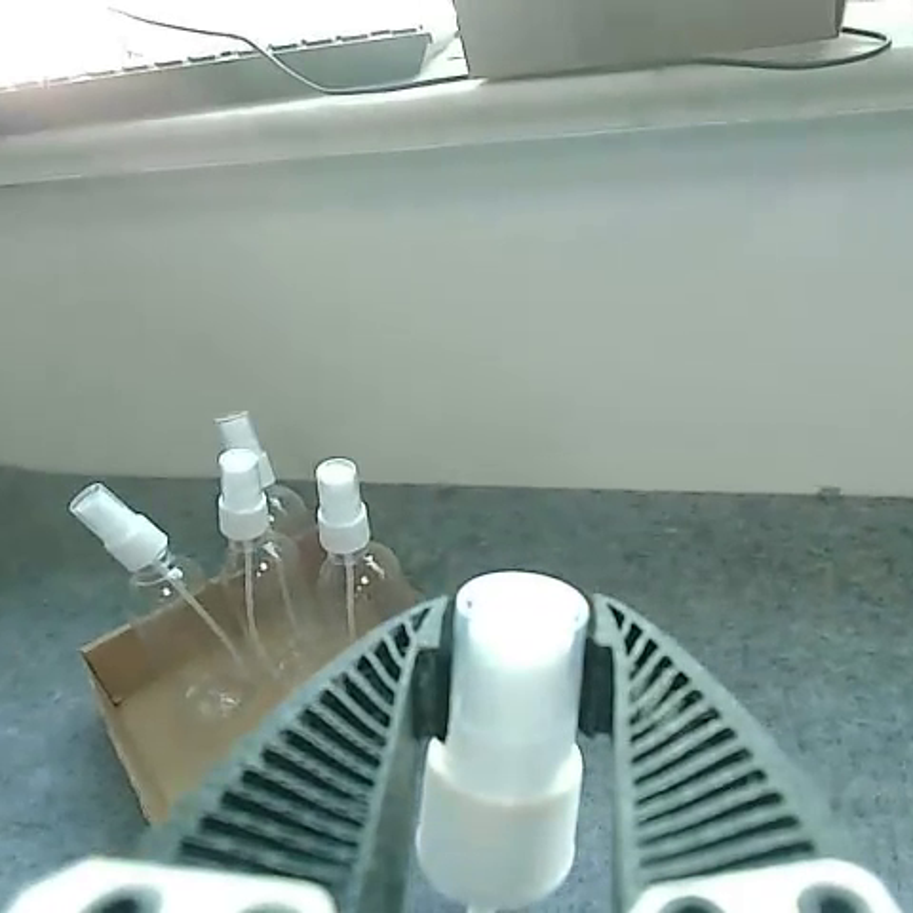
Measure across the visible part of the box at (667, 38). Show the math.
Physical span ≈ 16.9 cm
Edges: (463, 38), (824, 38)
Span in pixels = 824 - 463 = 361 px
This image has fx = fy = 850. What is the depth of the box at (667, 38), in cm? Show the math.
Distance = focal length · physical span / span in pixels = 850 · 16.9 / 361 = 39.8 cm
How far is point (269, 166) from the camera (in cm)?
51.3
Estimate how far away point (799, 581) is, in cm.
48.0
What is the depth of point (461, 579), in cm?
52.1
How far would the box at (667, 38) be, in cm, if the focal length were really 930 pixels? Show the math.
Distance = focal length · physical span / span in pixels = 930 · 16.9 / 361 = 43.5 cm
